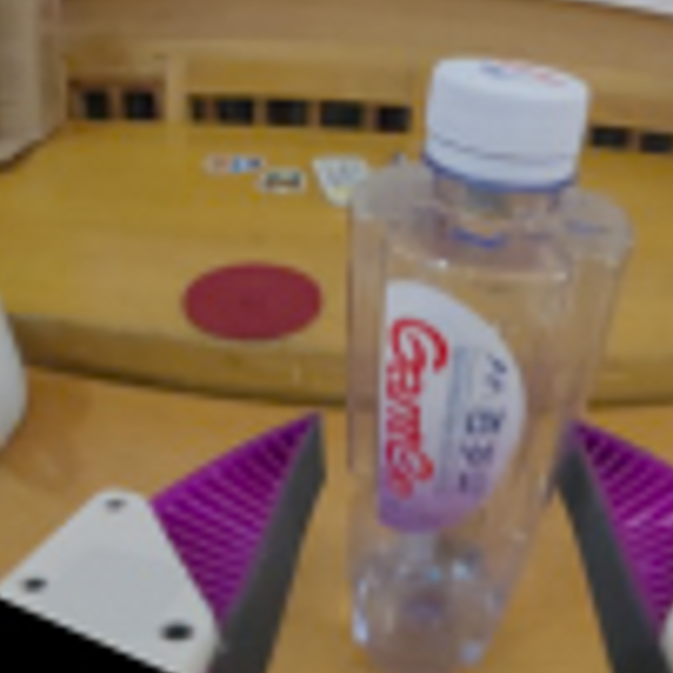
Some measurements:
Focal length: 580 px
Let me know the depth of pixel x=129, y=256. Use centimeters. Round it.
41 cm
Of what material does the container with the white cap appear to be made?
It appears to be made of clear plastic.
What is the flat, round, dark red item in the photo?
A red disc resembling a coaster
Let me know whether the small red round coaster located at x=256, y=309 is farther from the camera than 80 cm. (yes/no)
no
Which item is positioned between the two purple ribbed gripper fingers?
The transparent bottle
